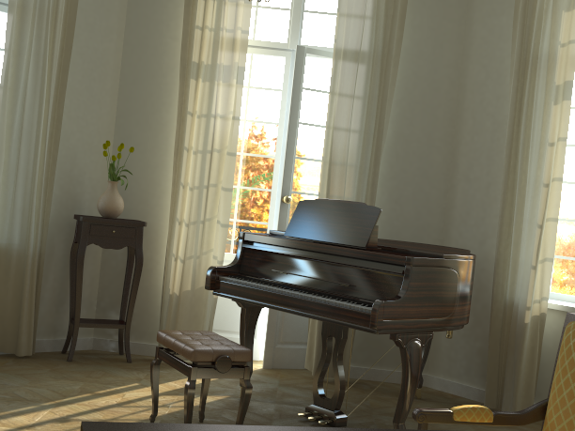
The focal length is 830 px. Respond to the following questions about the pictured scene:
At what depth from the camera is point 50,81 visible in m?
6.30

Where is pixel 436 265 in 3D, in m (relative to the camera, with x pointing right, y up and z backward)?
(0.86, -0.29, -4.79)

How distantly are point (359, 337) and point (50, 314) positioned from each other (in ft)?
8.25

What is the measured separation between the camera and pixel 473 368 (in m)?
6.58

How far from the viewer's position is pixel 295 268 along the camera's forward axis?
5.31 metres

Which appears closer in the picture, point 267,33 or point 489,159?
point 489,159

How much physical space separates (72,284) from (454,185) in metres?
3.18

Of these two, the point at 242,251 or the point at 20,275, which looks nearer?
the point at 242,251

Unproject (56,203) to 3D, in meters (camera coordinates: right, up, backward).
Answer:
(-1.84, 0.10, -6.62)

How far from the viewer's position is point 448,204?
6.85m

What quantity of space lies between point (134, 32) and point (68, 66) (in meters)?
0.77

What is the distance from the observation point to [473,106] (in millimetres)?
6735

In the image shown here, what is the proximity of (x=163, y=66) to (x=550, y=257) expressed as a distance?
11.2ft

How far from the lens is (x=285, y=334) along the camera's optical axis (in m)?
6.98

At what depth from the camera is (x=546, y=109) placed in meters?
6.06

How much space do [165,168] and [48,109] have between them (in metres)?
1.09

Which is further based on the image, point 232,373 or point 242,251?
point 242,251

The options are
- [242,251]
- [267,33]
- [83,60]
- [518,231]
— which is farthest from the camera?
[267,33]

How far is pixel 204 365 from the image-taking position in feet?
15.1

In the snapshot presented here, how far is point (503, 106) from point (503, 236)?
3.48ft

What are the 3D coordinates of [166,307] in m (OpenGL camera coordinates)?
(-0.98, -0.75, -6.79)

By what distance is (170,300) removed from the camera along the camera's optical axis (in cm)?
671

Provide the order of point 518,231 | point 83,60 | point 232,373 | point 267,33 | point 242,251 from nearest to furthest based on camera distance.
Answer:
1. point 232,373
2. point 242,251
3. point 518,231
4. point 83,60
5. point 267,33
